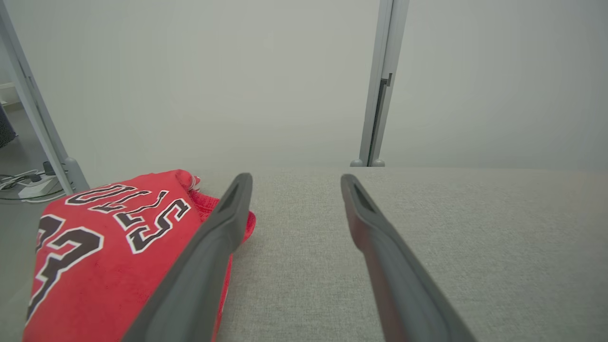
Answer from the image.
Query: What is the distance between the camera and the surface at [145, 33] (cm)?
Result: Somewhere near 57.9 cm.
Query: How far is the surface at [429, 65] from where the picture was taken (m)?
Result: About 0.608 m.
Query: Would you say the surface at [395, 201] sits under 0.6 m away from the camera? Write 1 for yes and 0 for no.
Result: 1
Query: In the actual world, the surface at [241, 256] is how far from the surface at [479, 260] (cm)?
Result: Approximately 25.7 cm.
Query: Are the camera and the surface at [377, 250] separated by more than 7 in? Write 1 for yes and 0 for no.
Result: 0
